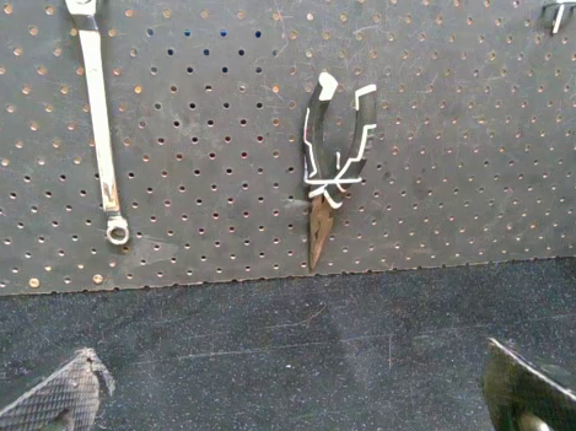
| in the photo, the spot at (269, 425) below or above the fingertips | below |
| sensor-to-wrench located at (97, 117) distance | 292 mm |
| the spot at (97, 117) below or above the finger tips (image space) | above |
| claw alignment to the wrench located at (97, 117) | 149 mm left and 13 mm up |
